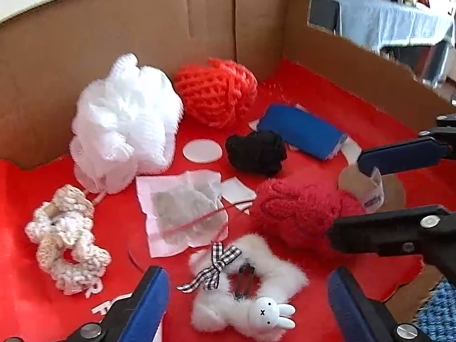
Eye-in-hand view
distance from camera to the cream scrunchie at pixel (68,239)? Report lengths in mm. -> 141 millimetres
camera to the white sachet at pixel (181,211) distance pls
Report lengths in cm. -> 17.9 centimetres
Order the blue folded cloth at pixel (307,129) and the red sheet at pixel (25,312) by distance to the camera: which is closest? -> The red sheet
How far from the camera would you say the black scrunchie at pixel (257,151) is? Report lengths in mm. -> 206 millimetres
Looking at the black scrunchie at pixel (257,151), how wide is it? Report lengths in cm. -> 4.5 centimetres
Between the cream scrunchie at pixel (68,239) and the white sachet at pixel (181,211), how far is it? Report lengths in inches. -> 2.8 inches
